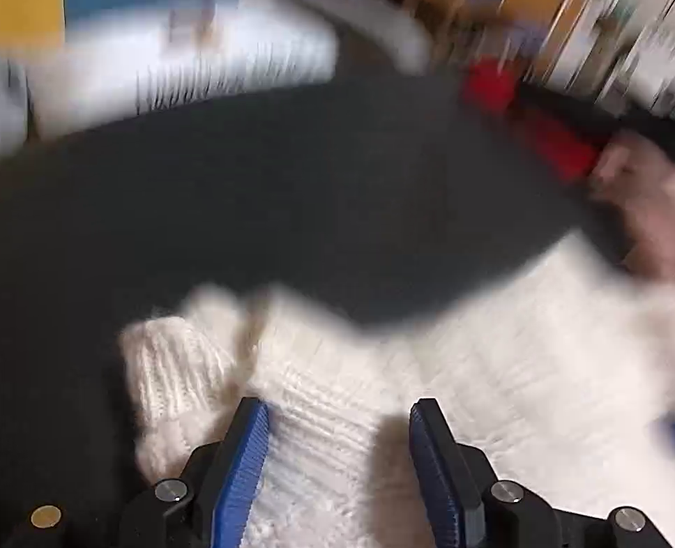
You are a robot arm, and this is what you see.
what is distance of point (112, 259) to the camera -> About 0.19 metres
what is distance of point (468, 503) to the camera -> About 0.07 metres
what is distance of point (100, 286) to the camera -> About 0.18 metres
what is distance of point (498, 133) to the camera -> About 0.41 metres
what is distance of point (380, 67) to the camera -> About 0.44 metres
what is distance of point (588, 228) to the camera -> About 0.34 metres
